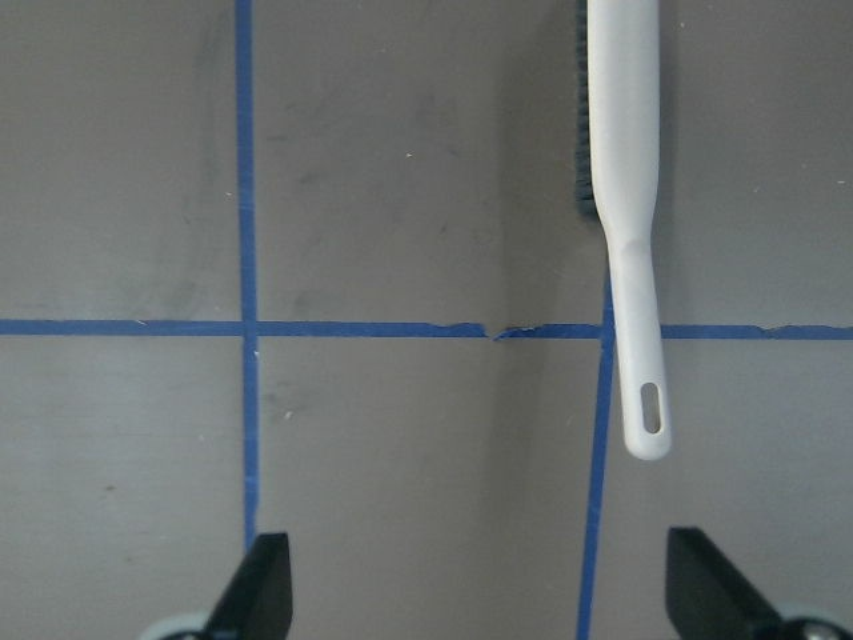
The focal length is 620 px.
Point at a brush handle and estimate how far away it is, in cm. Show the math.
Position in the image: (644, 392)
Edges: (631, 241), (649, 459)
Span in the image = √((649 − 631)² + (459 − 241)²) = 219 px
True span ≈ 12.8 cm
Depth = focal length × true span / span in the image = 620 × 12.8 / 219 = 36.2 cm
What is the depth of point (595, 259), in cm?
40.2
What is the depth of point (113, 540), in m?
0.41
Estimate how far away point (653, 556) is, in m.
0.44
